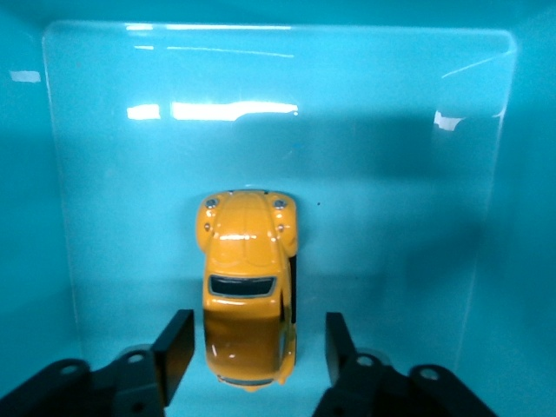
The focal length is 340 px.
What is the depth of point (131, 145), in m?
0.17
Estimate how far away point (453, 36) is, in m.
0.15
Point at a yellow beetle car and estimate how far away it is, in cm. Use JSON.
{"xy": [249, 291], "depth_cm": 14.4}
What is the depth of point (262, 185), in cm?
17.0
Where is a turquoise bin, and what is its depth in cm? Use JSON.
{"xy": [391, 174], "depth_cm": 16.6}
